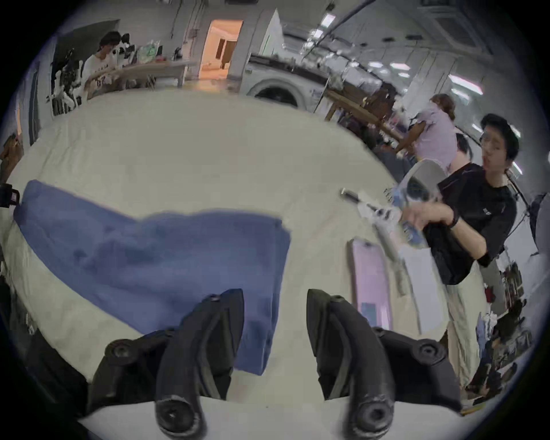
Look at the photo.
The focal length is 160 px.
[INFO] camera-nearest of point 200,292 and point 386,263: point 200,292
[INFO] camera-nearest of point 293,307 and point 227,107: point 293,307
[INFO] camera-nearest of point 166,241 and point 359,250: point 166,241
